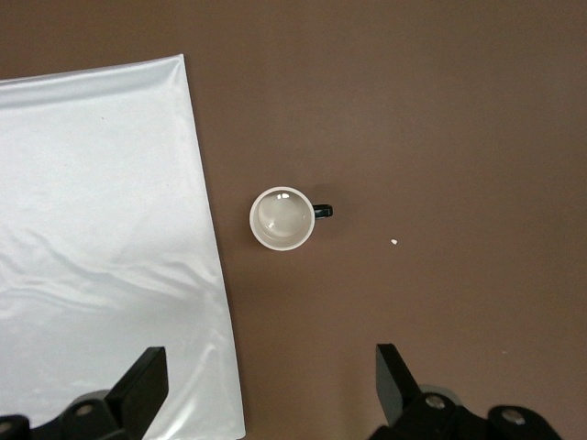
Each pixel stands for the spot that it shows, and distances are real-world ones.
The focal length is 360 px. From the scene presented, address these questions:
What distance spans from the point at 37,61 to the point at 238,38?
0.324 metres

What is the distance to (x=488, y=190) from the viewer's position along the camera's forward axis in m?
0.602

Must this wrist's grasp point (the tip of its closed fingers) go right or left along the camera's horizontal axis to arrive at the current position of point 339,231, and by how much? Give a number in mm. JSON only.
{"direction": "right", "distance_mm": 86}

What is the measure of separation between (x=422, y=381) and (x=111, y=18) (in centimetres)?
81.3

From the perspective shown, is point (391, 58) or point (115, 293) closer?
point (391, 58)

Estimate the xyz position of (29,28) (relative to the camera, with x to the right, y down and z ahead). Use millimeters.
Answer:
(-420, -305, 557)

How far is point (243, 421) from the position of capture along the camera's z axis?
647mm

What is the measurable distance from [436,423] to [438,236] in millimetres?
557

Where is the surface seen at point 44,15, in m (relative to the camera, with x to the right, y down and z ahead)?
(-0.396, -0.325, 0.555)

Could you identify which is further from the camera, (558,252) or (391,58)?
(558,252)

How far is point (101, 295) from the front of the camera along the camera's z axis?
61.3cm

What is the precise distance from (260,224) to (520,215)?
0.447 m

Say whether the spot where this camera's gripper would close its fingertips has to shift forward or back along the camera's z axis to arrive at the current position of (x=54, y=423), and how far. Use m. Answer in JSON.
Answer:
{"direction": "back", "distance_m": 0.065}

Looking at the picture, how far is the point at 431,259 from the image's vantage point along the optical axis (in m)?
0.616

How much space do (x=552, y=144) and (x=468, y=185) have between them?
0.515ft

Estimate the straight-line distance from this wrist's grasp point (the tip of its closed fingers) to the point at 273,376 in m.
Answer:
0.525

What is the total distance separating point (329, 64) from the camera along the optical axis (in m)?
0.572

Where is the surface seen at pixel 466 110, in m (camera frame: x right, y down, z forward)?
(0.283, -0.184, 0.584)

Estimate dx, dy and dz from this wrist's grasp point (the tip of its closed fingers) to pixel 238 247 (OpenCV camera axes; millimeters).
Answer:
(-88, -14, 445)

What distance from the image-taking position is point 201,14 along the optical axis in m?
0.559

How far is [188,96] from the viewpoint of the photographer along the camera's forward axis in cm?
57.3

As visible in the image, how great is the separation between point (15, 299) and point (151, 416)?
647mm

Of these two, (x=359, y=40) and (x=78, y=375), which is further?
(x=78, y=375)

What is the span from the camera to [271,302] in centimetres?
62.2

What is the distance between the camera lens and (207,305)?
619 millimetres
